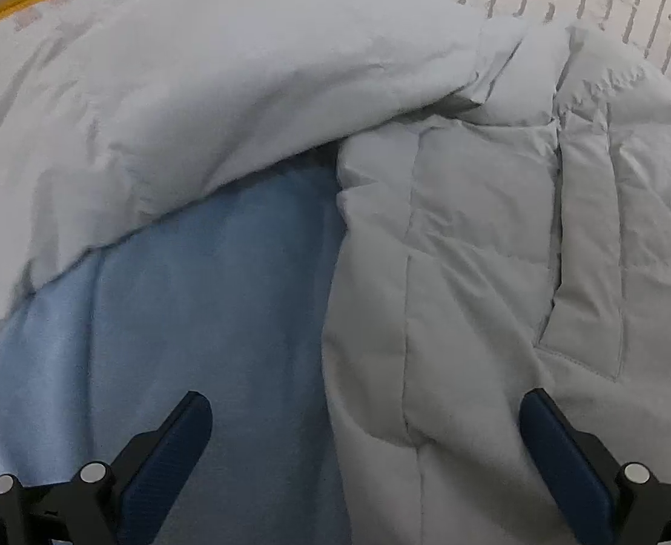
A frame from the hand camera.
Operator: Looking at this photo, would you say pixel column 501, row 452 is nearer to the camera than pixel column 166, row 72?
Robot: yes
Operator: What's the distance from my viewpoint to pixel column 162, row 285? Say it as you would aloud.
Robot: seven inches
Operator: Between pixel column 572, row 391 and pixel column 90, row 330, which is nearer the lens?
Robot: pixel column 572, row 391
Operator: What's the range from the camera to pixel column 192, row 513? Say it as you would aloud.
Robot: four inches
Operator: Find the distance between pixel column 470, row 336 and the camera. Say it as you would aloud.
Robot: four inches
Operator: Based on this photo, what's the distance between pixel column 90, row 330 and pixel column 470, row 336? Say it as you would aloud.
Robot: six inches
